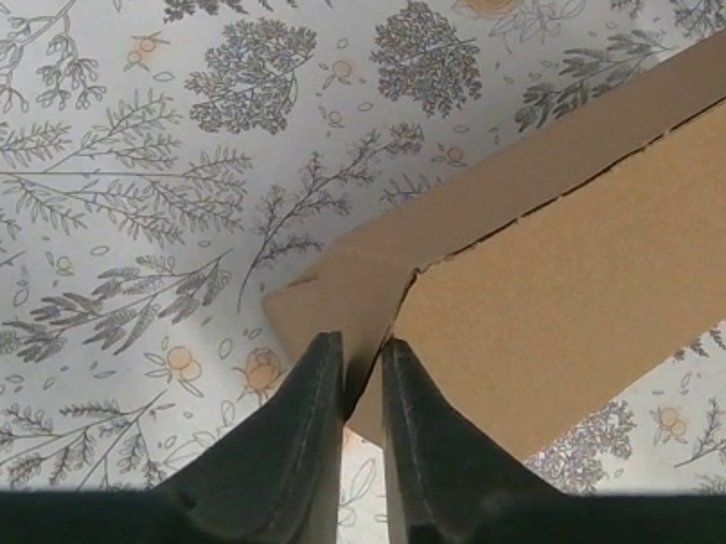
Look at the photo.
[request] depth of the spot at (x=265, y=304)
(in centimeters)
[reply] Around 35.9 cm.
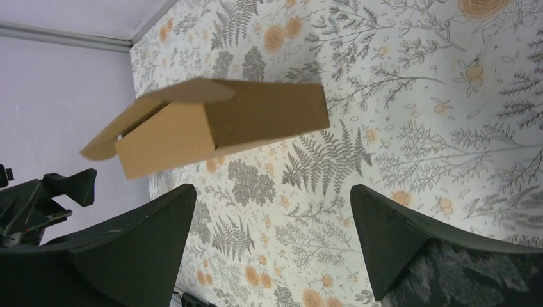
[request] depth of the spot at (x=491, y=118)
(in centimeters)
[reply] Around 25.0 cm.
